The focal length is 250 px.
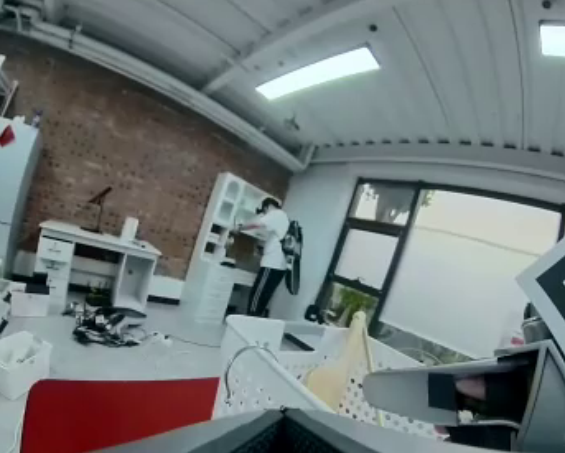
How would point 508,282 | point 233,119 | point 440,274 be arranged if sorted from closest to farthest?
point 508,282 → point 440,274 → point 233,119

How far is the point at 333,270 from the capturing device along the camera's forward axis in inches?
142.25

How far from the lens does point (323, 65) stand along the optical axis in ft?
6.19

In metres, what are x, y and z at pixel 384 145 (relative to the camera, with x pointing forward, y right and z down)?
(3.210, 1.330, -1.109)

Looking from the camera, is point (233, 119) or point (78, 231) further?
point (233, 119)

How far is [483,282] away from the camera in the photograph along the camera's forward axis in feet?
7.26

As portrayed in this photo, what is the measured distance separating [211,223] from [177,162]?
3.074 feet

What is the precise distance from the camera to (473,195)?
2602 mm

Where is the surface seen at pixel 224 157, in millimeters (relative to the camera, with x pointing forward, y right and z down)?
(3634, -828, -1025)

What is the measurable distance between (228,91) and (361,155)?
1.99 meters

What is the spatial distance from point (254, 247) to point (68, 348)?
9.374 ft

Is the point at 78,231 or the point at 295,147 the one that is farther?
the point at 295,147

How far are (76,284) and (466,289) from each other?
177.40 inches

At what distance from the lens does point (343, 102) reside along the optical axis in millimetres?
2798

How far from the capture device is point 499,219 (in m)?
2.31

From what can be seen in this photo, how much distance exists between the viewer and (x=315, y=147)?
161.64 inches

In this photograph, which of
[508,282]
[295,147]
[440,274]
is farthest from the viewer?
[295,147]

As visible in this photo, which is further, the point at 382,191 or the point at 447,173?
the point at 382,191

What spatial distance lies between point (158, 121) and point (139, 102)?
334 mm

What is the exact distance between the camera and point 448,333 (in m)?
2.27

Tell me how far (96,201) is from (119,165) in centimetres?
51.9

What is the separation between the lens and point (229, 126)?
10.937 feet

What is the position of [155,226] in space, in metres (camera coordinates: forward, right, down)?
(3.103, -1.663, -0.052)
